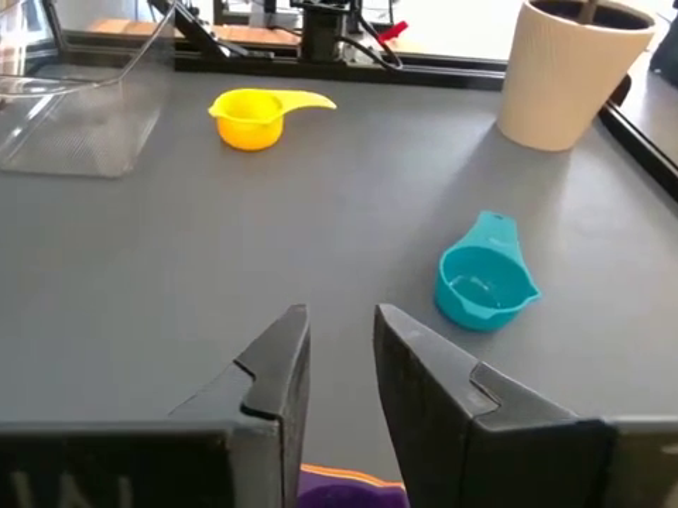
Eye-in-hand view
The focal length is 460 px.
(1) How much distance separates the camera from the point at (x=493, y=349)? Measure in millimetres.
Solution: 322 millimetres.
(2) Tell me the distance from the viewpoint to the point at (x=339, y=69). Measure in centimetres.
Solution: 62.0 centimetres.
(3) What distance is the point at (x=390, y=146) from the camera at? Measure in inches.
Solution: 20.2 inches.
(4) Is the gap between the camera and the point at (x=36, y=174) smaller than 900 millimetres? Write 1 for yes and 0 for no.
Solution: 1
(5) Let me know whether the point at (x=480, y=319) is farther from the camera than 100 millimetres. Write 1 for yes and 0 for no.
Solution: 1
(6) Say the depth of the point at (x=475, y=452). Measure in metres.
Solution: 0.061 metres.
